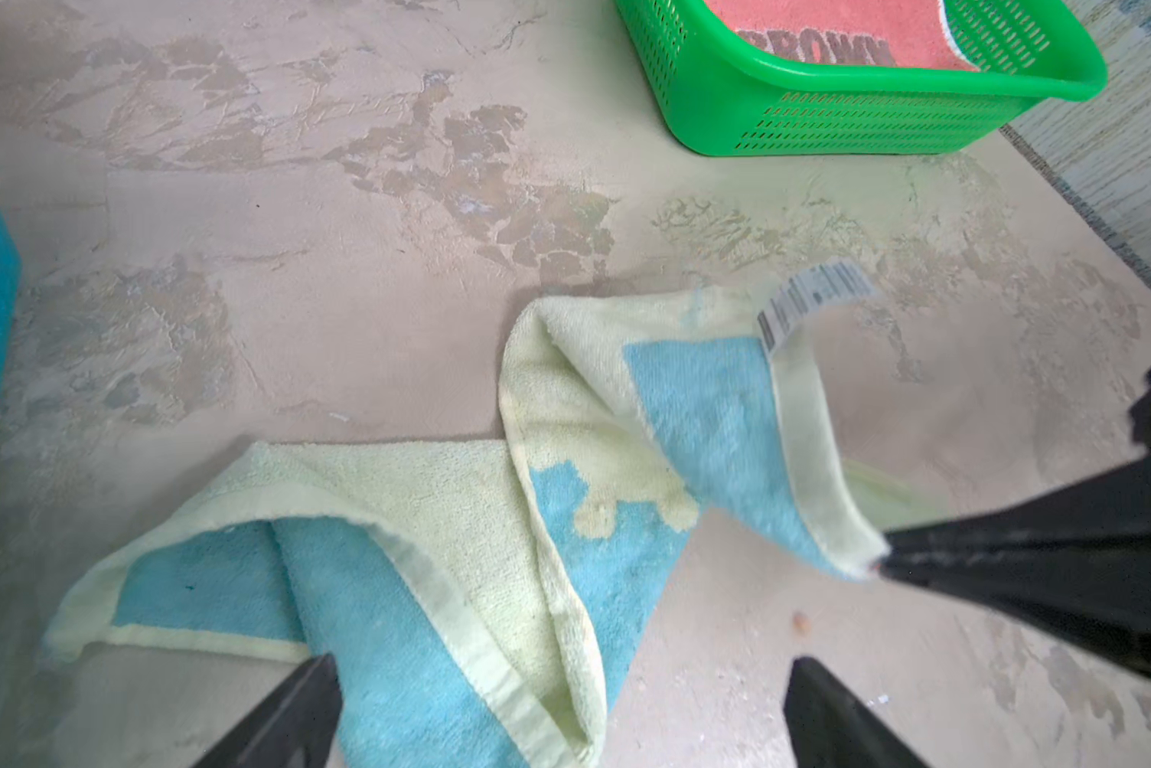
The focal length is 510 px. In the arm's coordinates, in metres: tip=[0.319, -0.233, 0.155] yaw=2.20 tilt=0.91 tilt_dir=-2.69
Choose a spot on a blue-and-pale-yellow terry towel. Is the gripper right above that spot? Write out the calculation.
Blue-and-pale-yellow terry towel: pixel (472, 567)
Where the gripper would land: (485, 610)
Offset right in the picture ≈ -0.007 m
Offset up in the picture ≈ 0.016 m
Picture right, in the arm's axes = (cos(yaw), sin(yaw)) = (cos(2.20), sin(2.20)) = (-0.589, 0.808)
Picture up, in the arm's axes = (-sin(yaw), cos(yaw)) = (-0.808, -0.589)
Move = offset right × picture right + offset up × picture up = -0.007 × (-0.589, 0.808) + 0.016 × (-0.808, -0.589) = (-0.009, -0.015) m
Target = tip + move = (0.319, -0.233) + (-0.009, -0.015) = (0.310, -0.248) m
Length of the move = √((-0.009)² + (-0.015)²) = 0.017 m
Lined up (within 0.02 m)? 0.017 < 0.02, so yes
